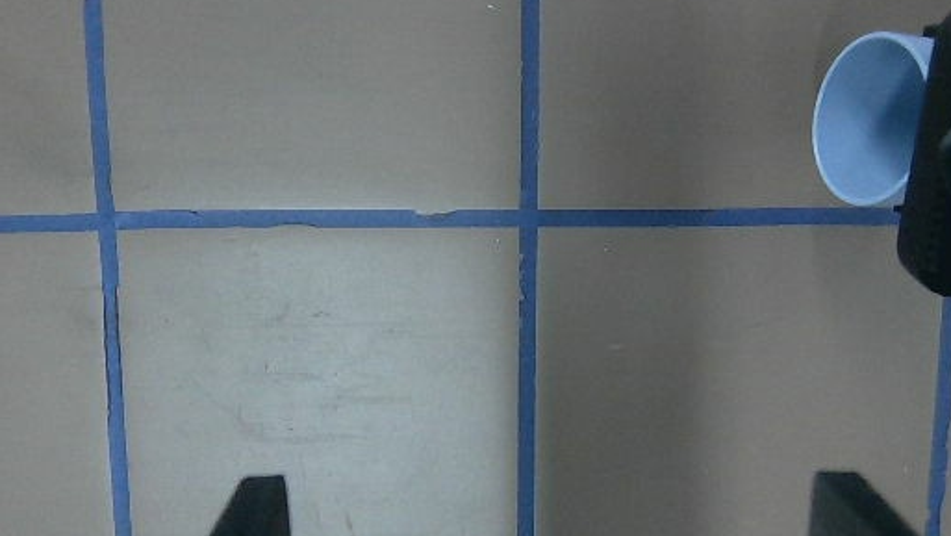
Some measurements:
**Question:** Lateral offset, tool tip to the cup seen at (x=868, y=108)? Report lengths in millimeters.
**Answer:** 168 right

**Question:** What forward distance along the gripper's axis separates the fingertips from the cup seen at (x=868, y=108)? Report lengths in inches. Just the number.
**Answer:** 11.3

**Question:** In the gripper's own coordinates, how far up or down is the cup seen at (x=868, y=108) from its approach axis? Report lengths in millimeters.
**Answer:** 66 up

